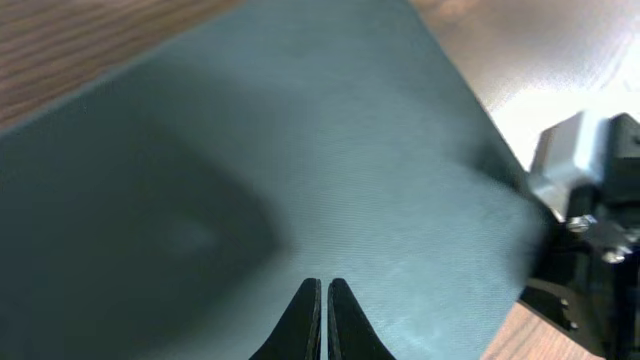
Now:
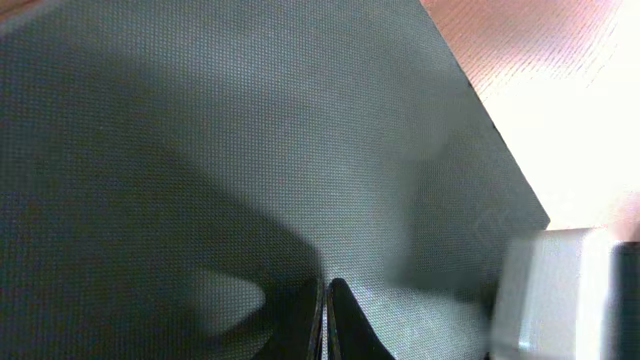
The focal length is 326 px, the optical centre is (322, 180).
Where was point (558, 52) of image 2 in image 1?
[558, 72]
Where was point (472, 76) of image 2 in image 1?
[475, 92]
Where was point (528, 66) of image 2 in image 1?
[529, 84]
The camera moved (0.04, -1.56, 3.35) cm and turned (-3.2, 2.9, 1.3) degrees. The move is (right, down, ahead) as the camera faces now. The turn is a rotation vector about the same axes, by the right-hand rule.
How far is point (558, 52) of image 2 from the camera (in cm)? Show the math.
Match in image 1: (558, 72)
Lens distortion: small
With the camera's turn undone = (558, 72) rotated by (3.2, -2.9, -1.3) degrees = (536, 50)
Disparity in x = 536 - 558 = -22 px
Pixels from centre = 536 - 322 = 214 px
Depth = (focal length × move right - pixels from centre × move ahead) / disparity = (326 × 0.04 - 214 × 3.35) / (-22) = (13.04 - 716.9) / (-22) = -703.86 / (-22) = 32.0 cm
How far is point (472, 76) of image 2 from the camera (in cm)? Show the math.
Match in image 1: (475, 92)
Lens distortion: small
With the camera's turn undone = (475, 92) rotated by (3.2, -2.9, -1.3) degrees = (455, 71)
Disparity in x = 455 - 472 = -17 px
Pixels from centre = 455 - 322 = 133 px
Depth = (focal length × move right - pixels from centre × move ahead) / disparity = (326 × 0.04 - 133 × 3.35) / (-17) = (13.04 - 445.55) / (-17) = -432.51 / (-17) = 25.4 cm
